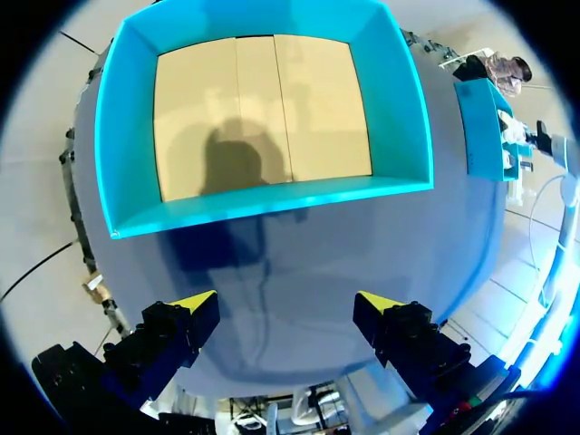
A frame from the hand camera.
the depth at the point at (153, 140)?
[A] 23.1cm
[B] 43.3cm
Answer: A
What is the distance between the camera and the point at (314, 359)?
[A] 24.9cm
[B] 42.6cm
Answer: B
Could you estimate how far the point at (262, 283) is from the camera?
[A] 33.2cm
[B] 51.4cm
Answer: A
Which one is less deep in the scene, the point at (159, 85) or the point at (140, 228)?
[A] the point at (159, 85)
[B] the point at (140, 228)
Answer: B
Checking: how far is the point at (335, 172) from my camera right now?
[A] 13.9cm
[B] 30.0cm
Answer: B
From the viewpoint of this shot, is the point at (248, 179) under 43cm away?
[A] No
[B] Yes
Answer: B
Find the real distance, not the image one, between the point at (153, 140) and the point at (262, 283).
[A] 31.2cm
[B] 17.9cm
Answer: A
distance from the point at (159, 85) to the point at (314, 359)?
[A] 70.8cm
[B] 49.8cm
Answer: A
